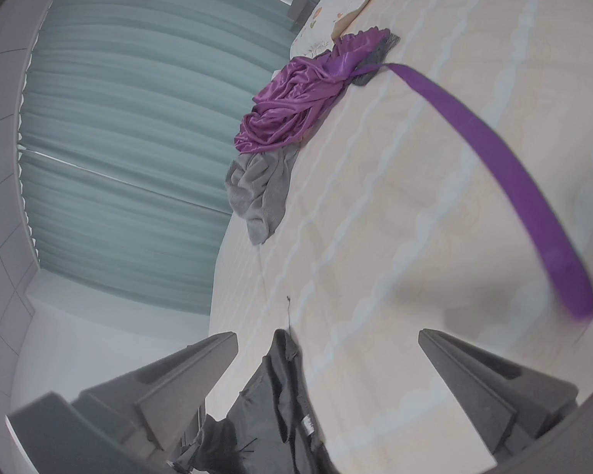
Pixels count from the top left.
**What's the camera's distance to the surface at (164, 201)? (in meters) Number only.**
1.589

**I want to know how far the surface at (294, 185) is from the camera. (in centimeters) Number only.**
36.3

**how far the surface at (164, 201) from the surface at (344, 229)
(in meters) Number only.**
1.874

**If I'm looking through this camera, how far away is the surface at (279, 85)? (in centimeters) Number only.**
31.4

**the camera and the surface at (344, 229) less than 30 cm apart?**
yes

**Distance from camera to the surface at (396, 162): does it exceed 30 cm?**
no

